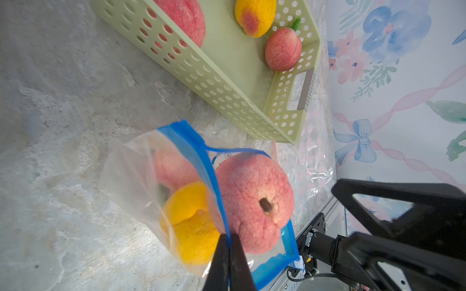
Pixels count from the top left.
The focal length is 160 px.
1. With scissors working down from the picture's top, which of the yellow fruit seen at <254, 12> or the pink fruit seen at <258, 196> do they reach first?
the yellow fruit
2. For an observer way out past the pink fruit seen at <258, 196> and the yellow fruit seen at <254, 12>, facing the camera, which would be the foreground object, the pink fruit seen at <258, 196> or the yellow fruit seen at <254, 12>?
the yellow fruit
3. If both were the same real size, which would look smaller in the photo: the pink fruit seen at <258, 196> or the yellow fruit seen at <254, 12>?
the yellow fruit
4. Taking the top-left corner as the origin, which would have the maximum y pixel coordinate, the pink fruit seen at <258, 196> or the yellow fruit seen at <254, 12>?
the pink fruit
